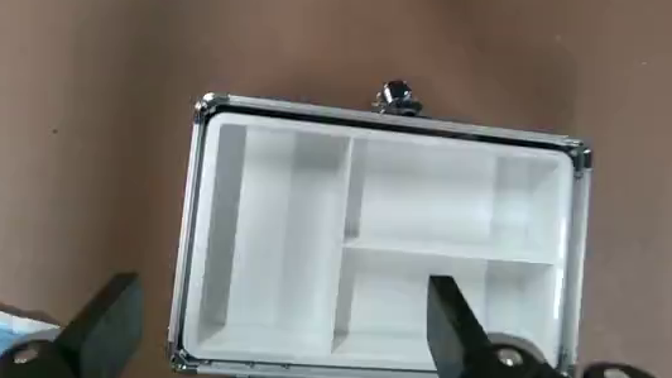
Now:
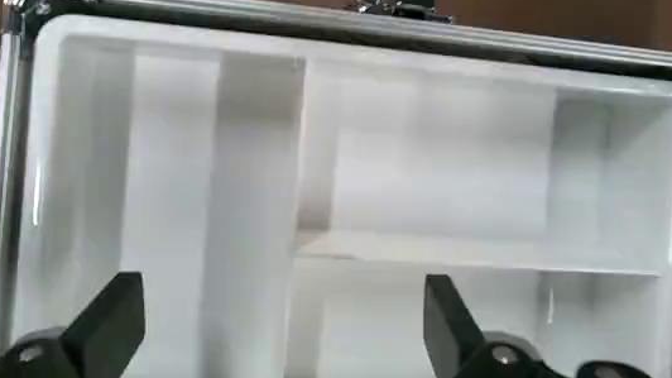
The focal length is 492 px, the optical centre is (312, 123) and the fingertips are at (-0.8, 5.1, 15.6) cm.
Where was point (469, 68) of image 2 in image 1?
[442, 143]
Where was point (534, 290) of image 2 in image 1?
[485, 272]
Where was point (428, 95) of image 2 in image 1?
[419, 157]
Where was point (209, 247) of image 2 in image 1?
[287, 244]
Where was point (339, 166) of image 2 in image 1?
[364, 195]
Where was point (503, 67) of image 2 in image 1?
[462, 142]
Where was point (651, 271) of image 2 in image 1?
[550, 261]
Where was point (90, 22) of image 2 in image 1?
[233, 116]
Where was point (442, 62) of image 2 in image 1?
[427, 139]
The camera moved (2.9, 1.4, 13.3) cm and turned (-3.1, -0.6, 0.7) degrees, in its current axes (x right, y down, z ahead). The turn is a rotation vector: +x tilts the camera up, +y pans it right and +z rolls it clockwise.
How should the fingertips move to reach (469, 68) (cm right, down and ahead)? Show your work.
Same point in image 1: (442, 143)
Lens distortion: small
Without the rotation = (442, 143) rotated by (3.1, 0.6, -0.7) degrees = (448, 115)
Shift in y = 115 − 68 = 47 px
Pixels from centre = 115 − 123 = -8 px
Depth = (focal length × move down − pixels from centre × move ahead) ÷ shift = (492 × 1.4 − (-8) × 13.3) ÷ 47 = (688.8 − (-106.4)) ÷ 47 = 795.2 ÷ 47 = 16.9 cm
Right of the camera = (x − centre x) × depth ÷ focal length = (469 − 312) × 16.9 ÷ 492 = 5.4 cm
Down from the camera = (y − centre y) × depth ÷ focal length = (68 − 123) × 16.9 ÷ 492 = -1.9 cm
From the fingertips = (right, down, depth) − fingertips = (5.4, -1.9, 16.9) − (-0.8, 5.1, 15.6) = (6.2, -7.0, 1.3) cm
Between the fingers? no
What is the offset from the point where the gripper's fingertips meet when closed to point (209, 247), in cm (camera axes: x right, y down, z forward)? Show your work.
Same point in image 1: (287, 244)
Lens distortion: small
Without the rotation = (287, 244) rotated by (3.1, 0.6, -0.7) degrees = (294, 216)
Shift in x = 294 − 209 = 85 px
Pixels from centre = 294 − 312 = -18 px
Depth = (focal length × move right − pixels from centre × move ahead) ÷ shift = (492 × 2.9 − (-18) × 13.3) ÷ 85 = (1426.8 − (-239.4)) ÷ 85 = 1666.2 ÷ 85 = 19.6 cm
Right of the camera = (x − centre x) × depth ÷ focal length = (209 − 312) × 19.6 ÷ 492 = -4.1 cm
Down from the camera = (y − centre y) × depth ÷ focal length = (247 − 123) × 19.6 ÷ 492 = 4.9 cm
From the fingertips = (right, down, depth) − fingertips = (-4.1, 4.9, 19.6) − (-0.8, 5.1, 15.6) = (-3.3, -0.2, 4.0) cm
Between the fingers? no
